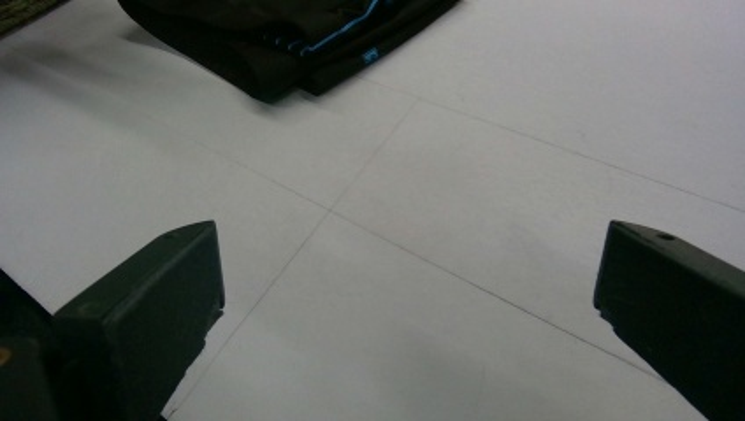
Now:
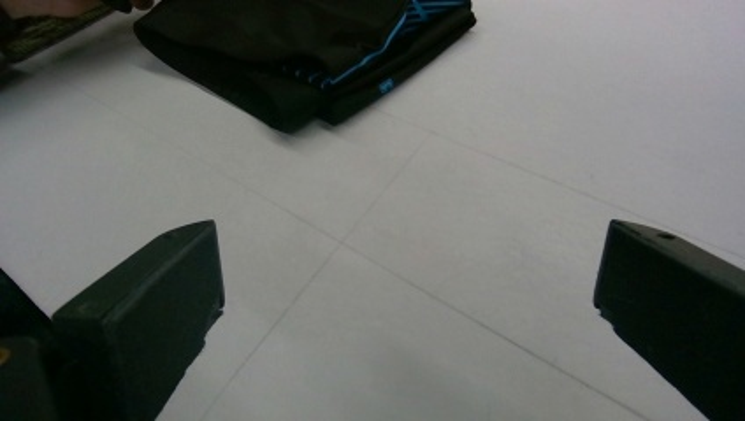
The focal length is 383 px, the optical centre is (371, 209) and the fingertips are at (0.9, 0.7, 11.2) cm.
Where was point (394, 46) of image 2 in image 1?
[378, 11]
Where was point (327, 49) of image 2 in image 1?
[305, 14]
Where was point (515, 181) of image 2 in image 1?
[505, 143]
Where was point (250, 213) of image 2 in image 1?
[235, 184]
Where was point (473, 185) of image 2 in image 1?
[462, 148]
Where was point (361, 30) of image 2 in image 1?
out of view
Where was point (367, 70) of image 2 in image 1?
[350, 37]
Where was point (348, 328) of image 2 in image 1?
[340, 294]
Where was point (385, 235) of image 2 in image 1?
[374, 202]
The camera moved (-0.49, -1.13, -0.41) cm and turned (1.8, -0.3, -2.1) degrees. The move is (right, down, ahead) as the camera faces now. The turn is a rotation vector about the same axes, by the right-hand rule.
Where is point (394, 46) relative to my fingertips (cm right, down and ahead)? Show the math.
Same point in image 1: (378, 11)
Lens distortion: small
Without the rotation = (378, 11) rotated by (-1.8, 0.3, 2.1) degrees = (387, 26)
Shift in y = 26 - 46 = -20 px
Pixels from centre = 26 - 209 = -183 px
Depth = (focal length * move down - pixels from centre * move ahead) / shift = (383 * (-1.13) - (-183) * (-0.41)) / (-20) = (-432.79 - 75.03) / (-20) = -507.82 / (-20) = 25.4 cm
Right of the camera = (x - centre x) * depth / focal length = (394 - 371) * 25.4 / 383 = 1.5 cm
Down from the camera = (y - centre y) * depth / focal length = (46 - 209) * 25.4 / 383 = -10.8 cm
Offset = (right, down, depth) - fingertips = (1.5, -10.8, 25.4) - (0.9, 0.7, 11.2) = (0.6, -11.5, 14.2) cm
Between the fingers? no
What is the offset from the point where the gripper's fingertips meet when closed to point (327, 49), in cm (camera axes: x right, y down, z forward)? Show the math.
Same point in image 1: (305, 14)
Lens distortion: small
Without the rotation = (305, 14) rotated by (-1.8, 0.3, 2.1) degrees = (315, 27)
Shift in y = 27 - 49 = -22 px
Pixels from centre = 27 - 209 = -182 px
Depth = (focal length * move down - pixels from centre * move ahead) / shift = (383 * (-1.13) - (-182) * (-0.41)) / (-22) = (-432.79 - 74.62) / (-22) = -507.41 / (-22) = 23.1 cm
Right of the camera = (x - centre x) * depth / focal length = (327 - 371) * 23.1 / 383 = -2.7 cm
Down from the camera = (y - centre y) * depth / focal length = (49 - 209) * 23.1 / 383 = -9.7 cm
Offset = (right, down, depth) - fingertips = (-2.7, -9.7, 23.1) - (0.9, 0.7, 11.2) = (-3.6, -10.4, 11.9) cm
Between the fingers? no
